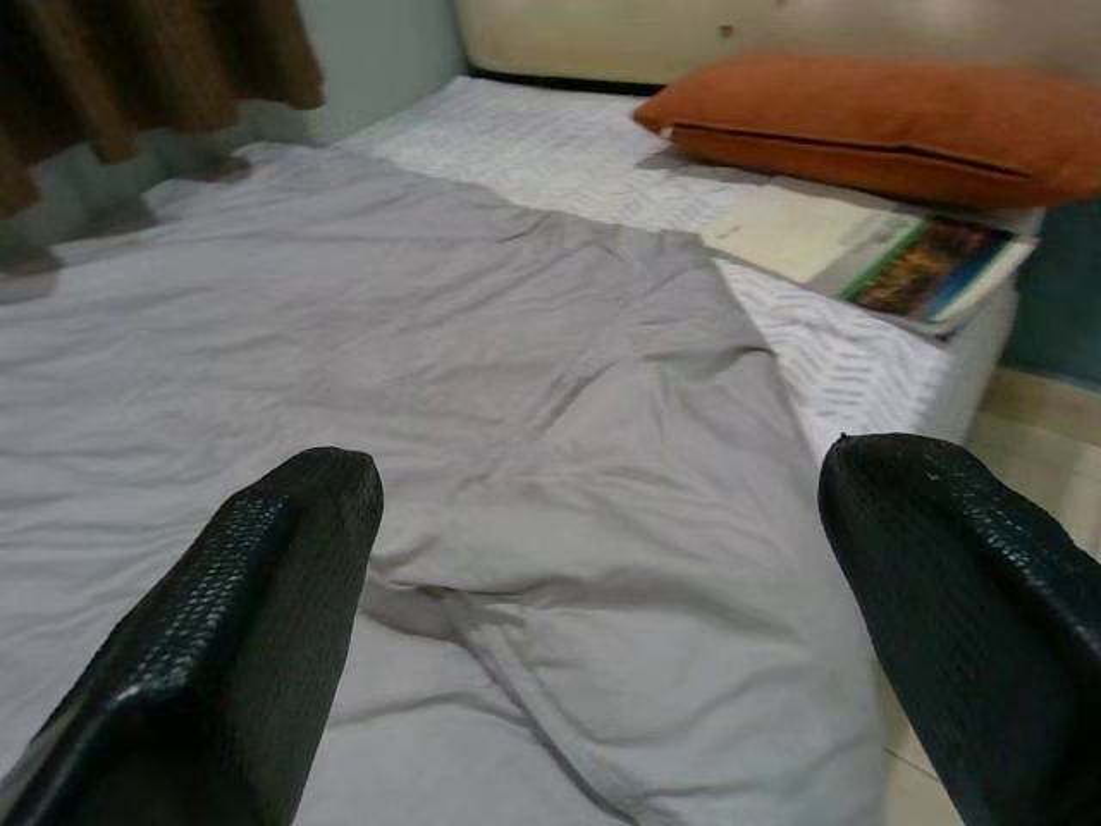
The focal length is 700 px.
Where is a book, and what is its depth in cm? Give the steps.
Location: (922, 267)
Edge pixels: (702, 232), (1007, 279)
Size in the image = √((1007 − 702)² + (279 − 232)²) = 309 px
Physical size ≈ 29.0 cm
Distance from the camera = focal length × physical size / size in the image = 700 × 29.0 / 309 = 65.7 cm
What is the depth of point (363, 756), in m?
0.344
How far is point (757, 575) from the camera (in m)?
0.351
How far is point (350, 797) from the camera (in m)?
0.329
